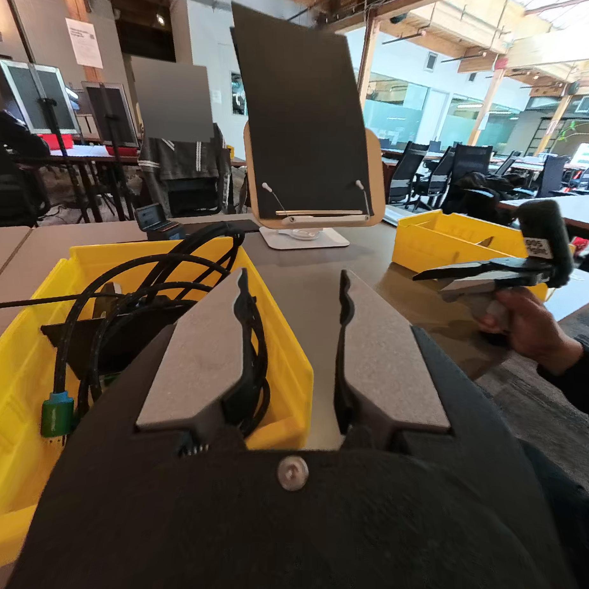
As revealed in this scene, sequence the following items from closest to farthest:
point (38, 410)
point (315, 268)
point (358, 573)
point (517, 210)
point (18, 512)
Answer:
point (358, 573), point (18, 512), point (38, 410), point (517, 210), point (315, 268)

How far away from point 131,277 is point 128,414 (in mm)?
359

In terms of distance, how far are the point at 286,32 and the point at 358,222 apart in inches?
17.75

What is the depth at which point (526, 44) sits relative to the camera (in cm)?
495.4

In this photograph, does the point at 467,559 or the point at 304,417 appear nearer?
the point at 467,559

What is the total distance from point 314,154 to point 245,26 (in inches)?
11.49

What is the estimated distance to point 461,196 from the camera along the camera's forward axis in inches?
80.83

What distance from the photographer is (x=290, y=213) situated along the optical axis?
551mm

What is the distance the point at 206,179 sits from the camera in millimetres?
1963

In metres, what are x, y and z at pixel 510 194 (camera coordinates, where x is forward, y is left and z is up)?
(2.078, -1.765, 0.820)

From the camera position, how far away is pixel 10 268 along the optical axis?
456mm

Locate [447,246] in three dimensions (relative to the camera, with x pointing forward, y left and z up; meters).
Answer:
(0.507, -0.305, 0.097)

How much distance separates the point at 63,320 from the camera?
10.54 inches

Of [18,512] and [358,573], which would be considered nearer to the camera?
[358,573]

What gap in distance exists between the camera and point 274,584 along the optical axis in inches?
1.50

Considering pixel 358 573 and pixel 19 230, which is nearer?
pixel 358 573

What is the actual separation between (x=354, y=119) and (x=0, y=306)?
0.708 m

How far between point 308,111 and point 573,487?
2.577 feet

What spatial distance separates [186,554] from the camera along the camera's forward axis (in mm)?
40

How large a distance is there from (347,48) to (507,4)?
714.7 centimetres

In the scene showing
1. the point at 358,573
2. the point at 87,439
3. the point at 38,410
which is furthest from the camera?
the point at 38,410

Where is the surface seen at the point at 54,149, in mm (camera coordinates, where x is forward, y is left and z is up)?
(1871, 1744, 1060)

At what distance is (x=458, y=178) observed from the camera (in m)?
2.108
